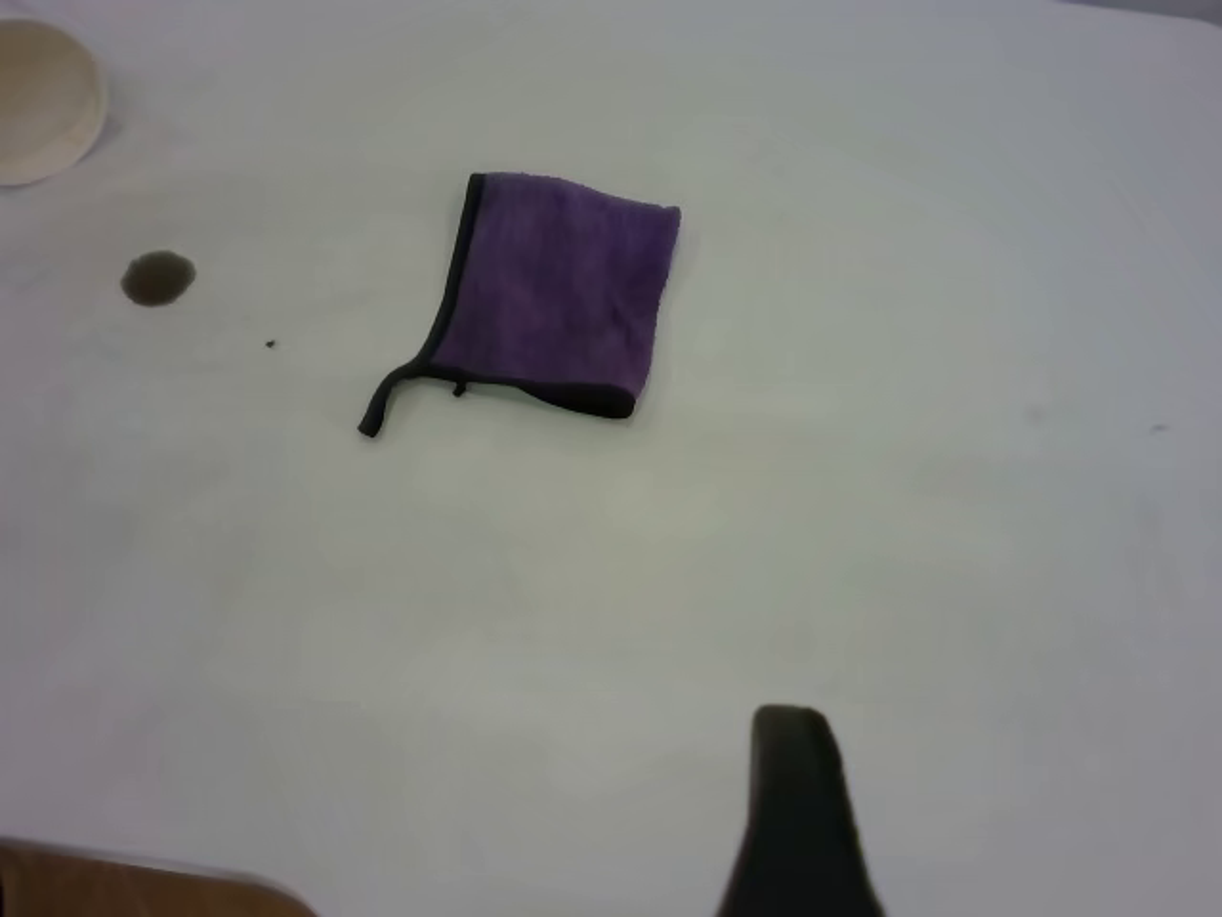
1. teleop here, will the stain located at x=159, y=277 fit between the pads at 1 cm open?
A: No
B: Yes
A: No
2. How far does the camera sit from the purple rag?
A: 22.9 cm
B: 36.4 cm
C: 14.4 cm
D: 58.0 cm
D: 58.0 cm
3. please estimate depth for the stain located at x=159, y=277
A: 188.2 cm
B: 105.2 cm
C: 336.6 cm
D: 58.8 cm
D: 58.8 cm
